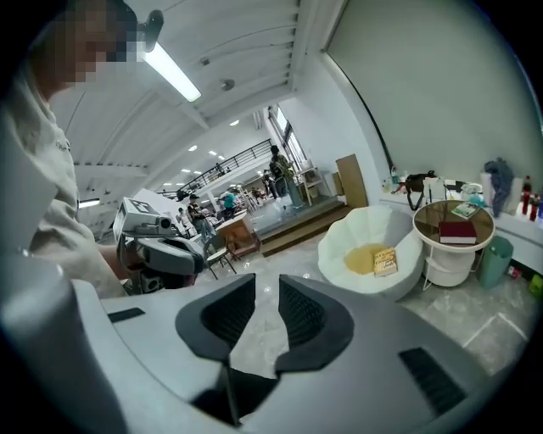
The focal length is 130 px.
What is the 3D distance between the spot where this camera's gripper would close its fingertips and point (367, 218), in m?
1.363

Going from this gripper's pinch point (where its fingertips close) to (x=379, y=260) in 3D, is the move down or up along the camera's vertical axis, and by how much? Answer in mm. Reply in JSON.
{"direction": "down", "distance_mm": 280}

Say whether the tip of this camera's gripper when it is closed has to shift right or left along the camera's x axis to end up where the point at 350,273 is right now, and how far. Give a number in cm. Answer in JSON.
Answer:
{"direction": "right", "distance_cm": 60.7}

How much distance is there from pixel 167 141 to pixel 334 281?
11.984 feet

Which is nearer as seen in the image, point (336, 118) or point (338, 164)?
point (336, 118)

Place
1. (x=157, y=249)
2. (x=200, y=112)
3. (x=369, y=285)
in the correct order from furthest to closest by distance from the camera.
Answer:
(x=200, y=112) > (x=369, y=285) > (x=157, y=249)

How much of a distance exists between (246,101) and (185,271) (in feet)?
10.362

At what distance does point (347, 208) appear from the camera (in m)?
2.305

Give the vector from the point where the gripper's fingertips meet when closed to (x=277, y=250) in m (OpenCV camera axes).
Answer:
(0.105, 0.576, 2.111)

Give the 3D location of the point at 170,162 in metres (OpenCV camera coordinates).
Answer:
(-2.444, -1.273, 2.492)

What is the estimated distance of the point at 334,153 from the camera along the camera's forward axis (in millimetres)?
2215

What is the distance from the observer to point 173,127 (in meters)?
1.822

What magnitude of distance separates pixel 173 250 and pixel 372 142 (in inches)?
84.74

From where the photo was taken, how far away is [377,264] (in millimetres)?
726

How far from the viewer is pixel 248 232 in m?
2.523

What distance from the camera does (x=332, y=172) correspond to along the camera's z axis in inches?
103.75

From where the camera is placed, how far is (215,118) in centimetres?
217.5

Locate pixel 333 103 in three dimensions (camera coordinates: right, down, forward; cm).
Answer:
(98.2, -175.3, 152.1)

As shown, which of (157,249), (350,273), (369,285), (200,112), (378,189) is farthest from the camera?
(200,112)

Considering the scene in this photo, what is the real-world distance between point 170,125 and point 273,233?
2925 mm

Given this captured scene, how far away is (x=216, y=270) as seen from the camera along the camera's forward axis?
2414mm

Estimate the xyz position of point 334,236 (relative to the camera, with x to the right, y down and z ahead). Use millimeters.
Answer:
(628, 210, 1189)

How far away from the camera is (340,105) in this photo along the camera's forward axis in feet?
4.644

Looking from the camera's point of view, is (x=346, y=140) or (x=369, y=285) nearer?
(x=369, y=285)

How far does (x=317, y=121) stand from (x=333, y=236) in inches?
93.33

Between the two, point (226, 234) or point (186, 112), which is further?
point (226, 234)

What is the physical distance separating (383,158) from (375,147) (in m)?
0.200
